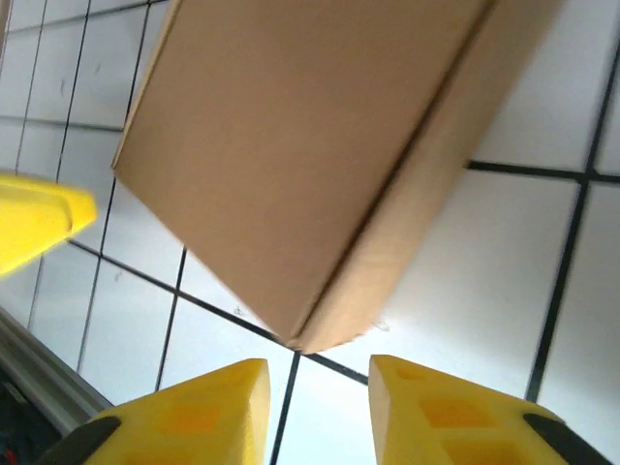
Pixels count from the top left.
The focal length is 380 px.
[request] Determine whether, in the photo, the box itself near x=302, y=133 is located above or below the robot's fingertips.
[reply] above
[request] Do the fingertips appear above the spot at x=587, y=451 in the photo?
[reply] yes
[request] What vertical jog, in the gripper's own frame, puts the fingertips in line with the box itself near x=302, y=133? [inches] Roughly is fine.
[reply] up by 2
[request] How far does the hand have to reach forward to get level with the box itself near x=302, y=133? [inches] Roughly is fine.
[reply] 3
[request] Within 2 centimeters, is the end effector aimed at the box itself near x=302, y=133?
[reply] no
